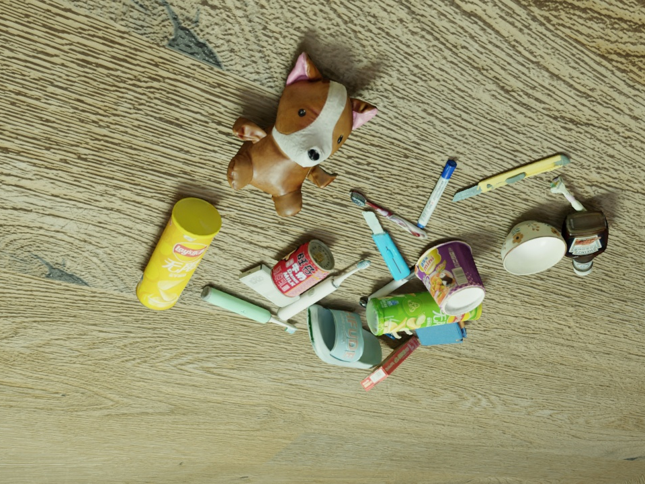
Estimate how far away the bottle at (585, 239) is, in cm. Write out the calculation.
Opposite edges: (584, 210), (584, 275)
True span across the line of sight: about 11.9 cm
Span in the image = 275 - 210 = 65 px
Focal length: about 620 px
Distance = focal length * true span / span in the image = 620 * 11.9 / 65 = 113.5 cm
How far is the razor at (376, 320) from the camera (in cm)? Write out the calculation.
Opposite edges: (378, 297), (378, 335)
True span across the line of sight: about 7.7 cm
Span in the image = 335 - 297 = 38 px
Distance = focal length * true span / span in the image = 620 * 7.7 / 38 = 125.6 cm
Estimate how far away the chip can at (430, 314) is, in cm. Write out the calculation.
Opposite edges: (367, 324), (481, 305)
True span across the line of sight: about 22.1 cm
Span in the image = sqrt((481 - 367)^2 + (324 - 305)^2) = 116 px
Distance = focal length * true span / span in the image = 620 * 22.1 / 116 = 118.1 cm
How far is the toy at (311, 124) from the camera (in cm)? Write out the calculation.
Opposite edges: (321, 73), (233, 188)
True span across the line of sight: about 18.2 cm
Span in the image = sqrt((321 - 233)^2 + (188 - 73)^2) = 145 px
Distance = focal length * true span / span in the image = 620 * 18.2 / 145 = 77.8 cm
